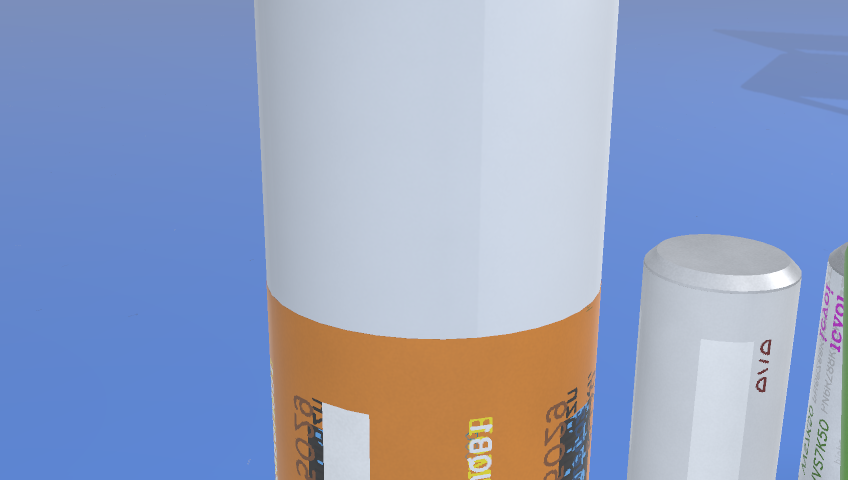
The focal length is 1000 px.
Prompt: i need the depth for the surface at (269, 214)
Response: ~0.242 m

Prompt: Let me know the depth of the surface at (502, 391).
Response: ~0.231 m

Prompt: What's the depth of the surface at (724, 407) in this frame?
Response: ~0.337 m

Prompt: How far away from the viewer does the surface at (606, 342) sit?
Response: ~0.606 m

